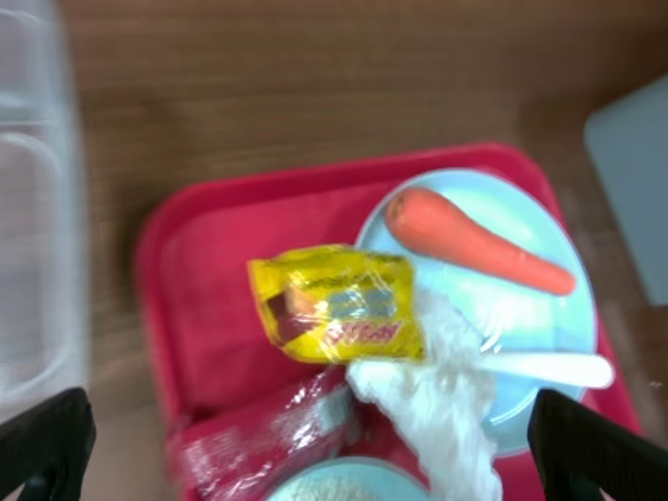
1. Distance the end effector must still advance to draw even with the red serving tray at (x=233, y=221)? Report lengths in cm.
18.8 centimetres
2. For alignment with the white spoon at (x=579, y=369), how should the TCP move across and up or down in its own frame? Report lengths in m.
Right by 0.170 metres, down by 0.123 metres
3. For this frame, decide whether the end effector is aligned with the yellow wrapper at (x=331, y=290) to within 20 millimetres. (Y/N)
N
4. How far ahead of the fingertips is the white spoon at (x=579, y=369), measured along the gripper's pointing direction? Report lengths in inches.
6.1 inches
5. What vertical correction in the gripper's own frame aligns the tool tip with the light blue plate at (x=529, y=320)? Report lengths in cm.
Down by 11.0 centimetres
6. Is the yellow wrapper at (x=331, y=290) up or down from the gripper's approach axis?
Down
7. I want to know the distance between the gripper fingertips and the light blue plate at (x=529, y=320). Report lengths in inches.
10.6 inches
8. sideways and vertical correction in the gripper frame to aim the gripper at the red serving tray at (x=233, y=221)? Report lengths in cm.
Left by 5.0 centimetres, down by 3.4 centimetres
